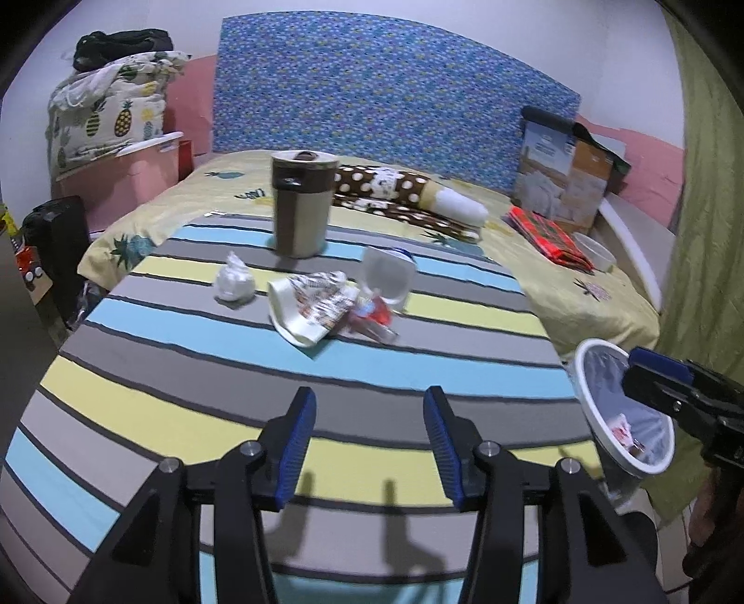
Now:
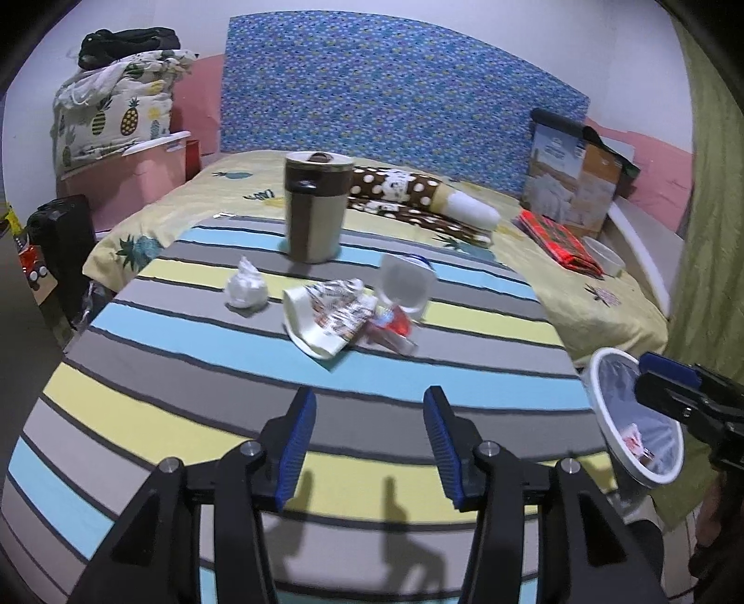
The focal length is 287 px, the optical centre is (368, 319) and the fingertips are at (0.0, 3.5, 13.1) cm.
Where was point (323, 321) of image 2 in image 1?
[307, 312]
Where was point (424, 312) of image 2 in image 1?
[406, 303]
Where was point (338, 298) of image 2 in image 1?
[321, 290]
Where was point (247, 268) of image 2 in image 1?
[235, 263]
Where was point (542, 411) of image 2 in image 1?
[524, 399]
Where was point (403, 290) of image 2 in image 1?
[386, 282]
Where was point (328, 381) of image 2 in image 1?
[311, 368]
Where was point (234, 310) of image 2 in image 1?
[223, 302]
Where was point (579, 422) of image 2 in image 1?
[564, 410]
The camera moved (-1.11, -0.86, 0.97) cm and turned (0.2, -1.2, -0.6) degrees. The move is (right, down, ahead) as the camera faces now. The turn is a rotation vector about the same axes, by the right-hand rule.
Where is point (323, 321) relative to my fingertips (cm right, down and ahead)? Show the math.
Same point in image 1: (307, 312)
Lens distortion: small
Without the rotation = (307, 312) rotated by (-0.2, 1.2, 0.6) degrees = (313, 312)
Parallax in x = 313 - 323 = -10 px
Pixels from centre = 313 - 368 = -55 px
Depth = (focal length * move right - pixels from centre * move ahead) / parallax = (287 * (-1.11) - (-55) * 0.97) / (-10) = (-318.57 - (-53.35)) / (-10) = -265.22 / (-10) = 26.5 cm
Right of the camera = (x - centre x) * depth / focal length = (323 - 368) * 26.5 / 287 = -4.2 cm
Down from the camera = (y - centre y) * depth / focal length = (321 - 319) * 26.5 / 287 = 0.2 cm
From the fingertips = (right, down, depth) - fingertips = (-4.2, 0.2, 26.5) - (0.0, 3.5, 13.1) = (-4.2, -3.3, 13.4) cm
If I closed now, would that point be between the fingertips? no
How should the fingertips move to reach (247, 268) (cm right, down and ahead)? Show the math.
Same point in image 1: (235, 263)
Lens distortion: small
Without the rotation = (235, 263) rotated by (-0.2, 1.2, 0.6) degrees = (243, 263)
Parallax in y = 263 - 268 = -5 px, too small to triangulate
Estimated depth ~ 27.5 cm
Right of the camera ~ -12.5 cm
Down from the camera ~ -5.3 cm
From the fingertips = (right, down, depth) - fingertips = (-12.5, -5.3, 27.5) - (0.0, 3.5, 13.1) = (-12.5, -8.8, 14.4) cm
If I closed now, would that point be between the fingertips? no
